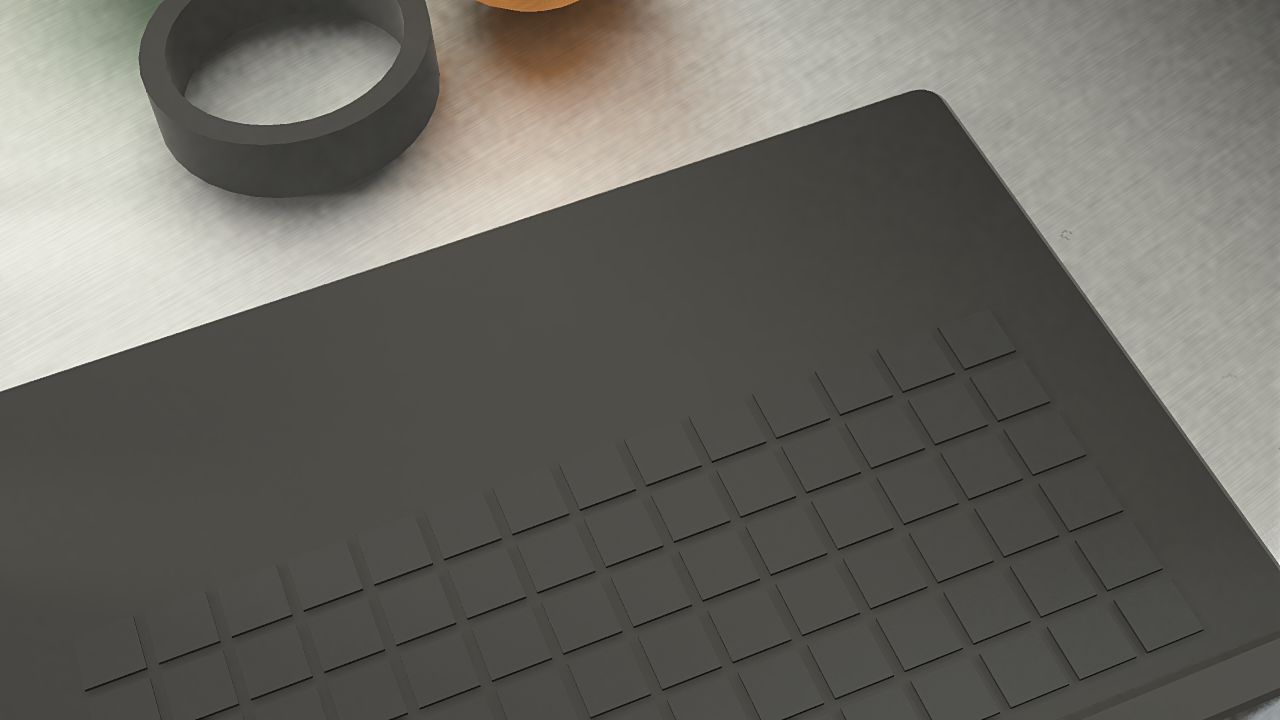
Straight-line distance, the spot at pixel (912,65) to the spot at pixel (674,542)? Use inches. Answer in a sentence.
The distance separating the spot at pixel (912,65) and the spot at pixel (674,542) is roughly 7.9 inches.
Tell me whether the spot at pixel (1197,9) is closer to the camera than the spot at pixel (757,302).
No
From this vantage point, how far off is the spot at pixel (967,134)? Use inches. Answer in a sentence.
The range from the camera to the spot at pixel (967,134) is 22.2 inches.
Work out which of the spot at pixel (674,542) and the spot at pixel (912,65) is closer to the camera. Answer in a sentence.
Of the spot at pixel (674,542) and the spot at pixel (912,65), the camera is closer to the spot at pixel (674,542).
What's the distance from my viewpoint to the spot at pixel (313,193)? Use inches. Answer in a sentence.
From the lens, the spot at pixel (313,193) is about 22.7 inches away.
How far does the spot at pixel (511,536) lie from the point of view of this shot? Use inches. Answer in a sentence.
The camera depth at the spot at pixel (511,536) is 19.1 inches.
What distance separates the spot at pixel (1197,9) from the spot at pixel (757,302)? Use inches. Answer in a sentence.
The Euclidean distance from the spot at pixel (1197,9) to the spot at pixel (757,302) measures 7.8 inches.
